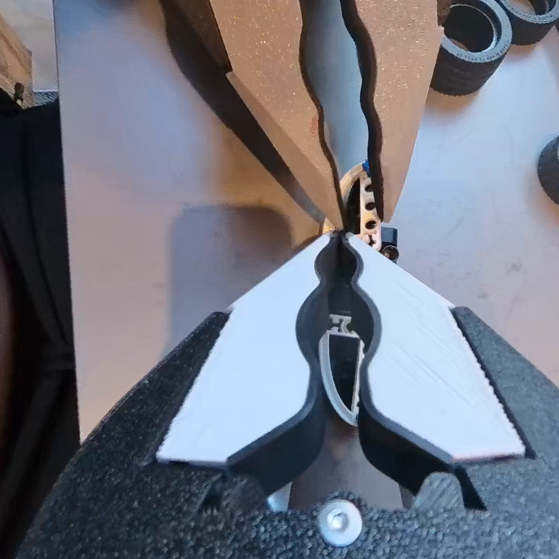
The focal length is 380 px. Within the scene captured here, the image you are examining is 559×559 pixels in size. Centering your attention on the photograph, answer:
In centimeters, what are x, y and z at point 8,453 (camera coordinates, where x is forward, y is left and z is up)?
(22.7, 13.7, -9.1)

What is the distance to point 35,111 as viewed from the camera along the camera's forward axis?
0.306m

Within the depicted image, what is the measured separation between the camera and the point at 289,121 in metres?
0.121

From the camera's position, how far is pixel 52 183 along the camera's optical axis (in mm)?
278

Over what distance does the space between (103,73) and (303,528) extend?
0.193 m

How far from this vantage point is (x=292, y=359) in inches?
3.28

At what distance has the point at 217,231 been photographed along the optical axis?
0.165 metres

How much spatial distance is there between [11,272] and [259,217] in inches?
6.61

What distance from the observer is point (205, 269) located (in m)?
0.161

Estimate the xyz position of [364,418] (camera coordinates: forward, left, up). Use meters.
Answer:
(0.072, -0.017, -0.027)

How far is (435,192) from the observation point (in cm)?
16.9

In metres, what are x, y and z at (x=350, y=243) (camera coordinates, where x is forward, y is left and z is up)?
(0.124, -0.024, 0.012)

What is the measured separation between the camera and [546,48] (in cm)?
18.8

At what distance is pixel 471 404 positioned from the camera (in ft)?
0.223

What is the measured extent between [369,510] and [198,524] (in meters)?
0.023
